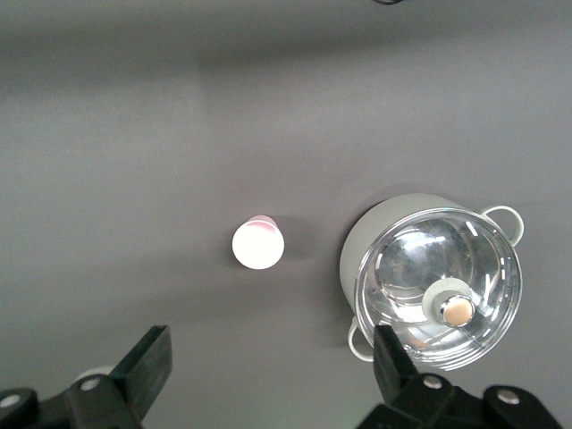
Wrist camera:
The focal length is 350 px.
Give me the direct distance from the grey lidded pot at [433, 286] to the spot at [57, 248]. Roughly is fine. 61 cm
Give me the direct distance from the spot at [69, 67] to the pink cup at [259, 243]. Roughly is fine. 41 cm
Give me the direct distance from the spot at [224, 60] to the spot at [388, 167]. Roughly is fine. 32 cm
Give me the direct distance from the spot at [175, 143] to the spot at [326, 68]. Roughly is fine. 27 cm
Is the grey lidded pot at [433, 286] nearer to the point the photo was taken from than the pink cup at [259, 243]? yes
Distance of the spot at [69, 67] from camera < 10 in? no
